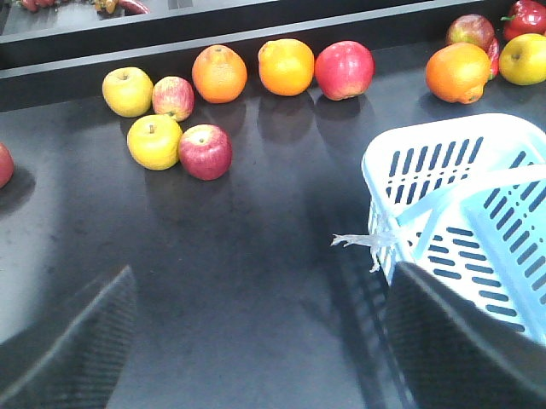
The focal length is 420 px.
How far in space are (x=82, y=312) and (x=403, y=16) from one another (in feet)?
2.611

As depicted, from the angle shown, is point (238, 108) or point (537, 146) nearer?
point (537, 146)

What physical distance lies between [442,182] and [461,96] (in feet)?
0.682

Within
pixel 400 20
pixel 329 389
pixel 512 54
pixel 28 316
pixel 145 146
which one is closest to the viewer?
pixel 329 389

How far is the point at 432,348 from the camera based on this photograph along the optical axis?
9.2 cm

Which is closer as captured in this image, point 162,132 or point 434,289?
point 434,289

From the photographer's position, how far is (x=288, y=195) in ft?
1.985

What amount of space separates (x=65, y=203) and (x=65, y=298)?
15.8cm

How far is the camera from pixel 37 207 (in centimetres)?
61.9

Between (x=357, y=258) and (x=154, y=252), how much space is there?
26.4cm

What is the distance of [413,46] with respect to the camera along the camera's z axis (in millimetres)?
800

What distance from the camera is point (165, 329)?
0.496 m

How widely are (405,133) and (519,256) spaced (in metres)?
0.204

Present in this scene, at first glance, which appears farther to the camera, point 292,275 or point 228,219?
point 228,219

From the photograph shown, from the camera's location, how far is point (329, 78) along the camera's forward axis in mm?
668

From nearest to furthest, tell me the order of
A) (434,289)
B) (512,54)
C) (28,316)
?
(434,289)
(28,316)
(512,54)

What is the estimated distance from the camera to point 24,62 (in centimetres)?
80.3

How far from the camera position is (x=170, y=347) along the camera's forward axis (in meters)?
0.483

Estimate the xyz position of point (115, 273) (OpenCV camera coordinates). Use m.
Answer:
(-0.037, 0.022, 0.107)

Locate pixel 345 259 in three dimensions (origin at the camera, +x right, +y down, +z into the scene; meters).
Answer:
(0.107, 0.093, 0.539)

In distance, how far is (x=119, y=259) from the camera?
0.556m

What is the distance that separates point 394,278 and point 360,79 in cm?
59.1

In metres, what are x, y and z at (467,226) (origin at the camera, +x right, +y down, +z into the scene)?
(0.268, 0.052, 0.553)
